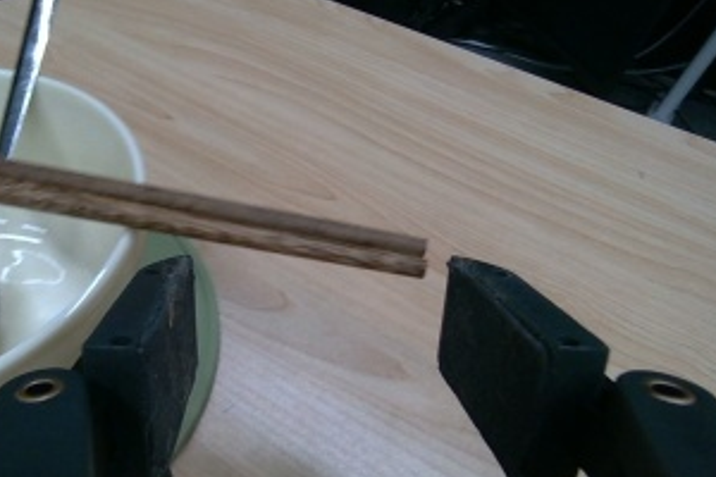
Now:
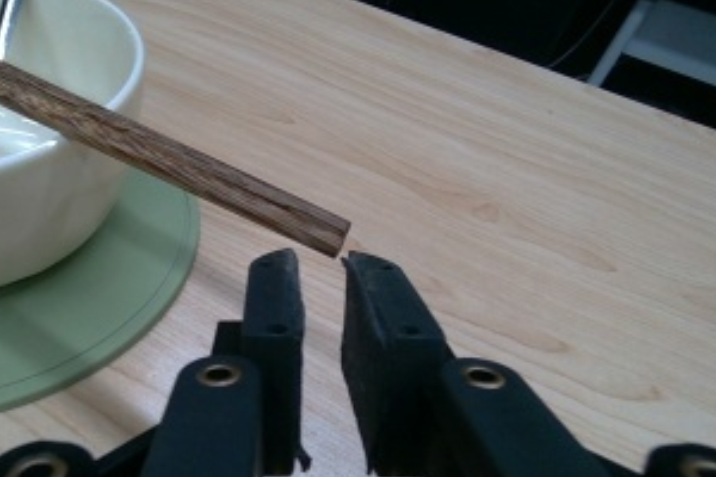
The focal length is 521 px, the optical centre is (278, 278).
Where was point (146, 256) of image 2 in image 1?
hidden
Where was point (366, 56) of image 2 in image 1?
[423, 105]
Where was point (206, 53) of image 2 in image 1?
[243, 109]
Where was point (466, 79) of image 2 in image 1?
[540, 132]
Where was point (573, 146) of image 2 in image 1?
[670, 222]
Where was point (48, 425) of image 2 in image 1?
out of view
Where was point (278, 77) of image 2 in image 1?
[321, 138]
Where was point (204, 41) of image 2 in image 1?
[242, 94]
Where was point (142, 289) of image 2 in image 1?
hidden
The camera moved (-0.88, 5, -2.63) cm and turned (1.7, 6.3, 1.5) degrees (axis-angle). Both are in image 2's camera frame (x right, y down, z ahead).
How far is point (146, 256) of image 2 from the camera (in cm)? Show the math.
Same point in image 1: hidden, so can't triangulate
Estimated depth ≈ 18.7 cm
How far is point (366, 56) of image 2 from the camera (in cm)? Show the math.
Same point in image 1: (423, 105)
Lens distortion: small
Corrected for the turn = (423, 105) rotated by (-1.7, -6.3, -1.5) degrees = (358, 123)
Disparity in y = 123 − 56 = 67 px
Pixels from centre = 123 − 278 = -155 px
Depth = (focal length × move down − pixels from centre × move ahead) ÷ disparity = (521 × 5 − (-155) × (-2.63)) ÷ 67 = (2605 − 407.65) ÷ 67 = 2197.35 ÷ 67 = 32.8 cm
